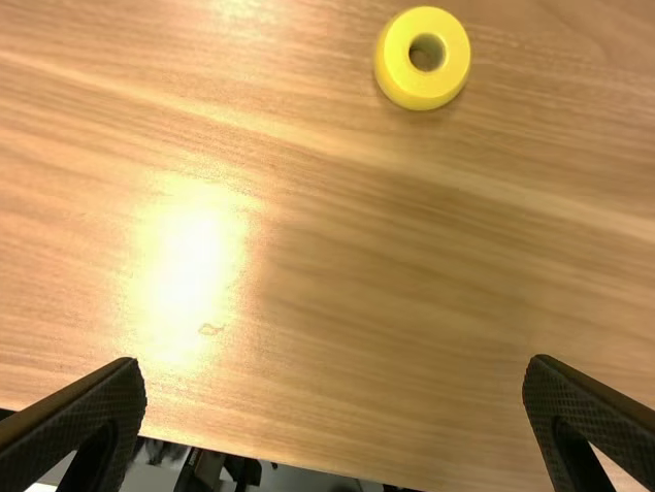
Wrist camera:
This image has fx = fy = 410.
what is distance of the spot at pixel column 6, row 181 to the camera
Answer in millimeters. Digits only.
202

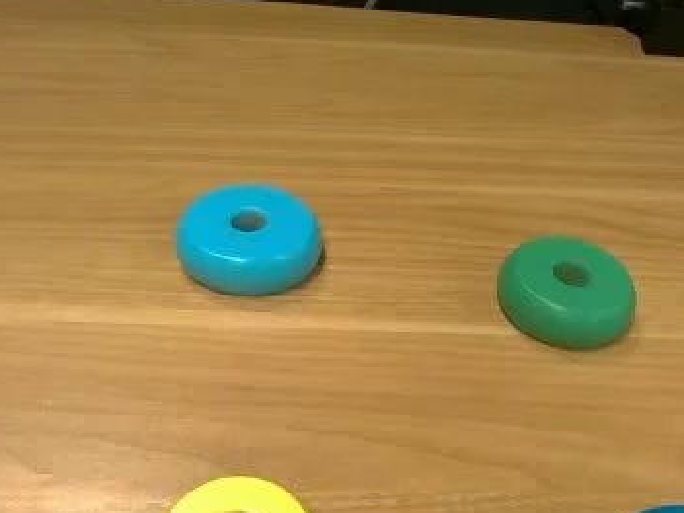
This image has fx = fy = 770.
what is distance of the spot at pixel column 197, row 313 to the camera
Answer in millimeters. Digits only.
312

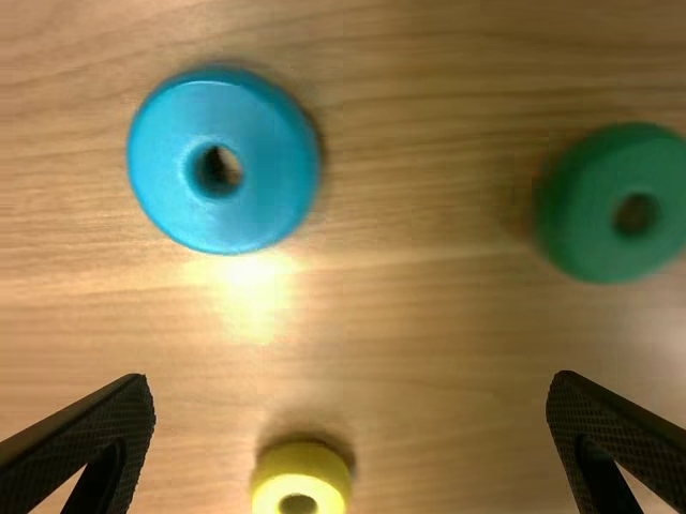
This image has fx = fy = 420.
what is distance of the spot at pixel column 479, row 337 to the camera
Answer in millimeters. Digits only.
181

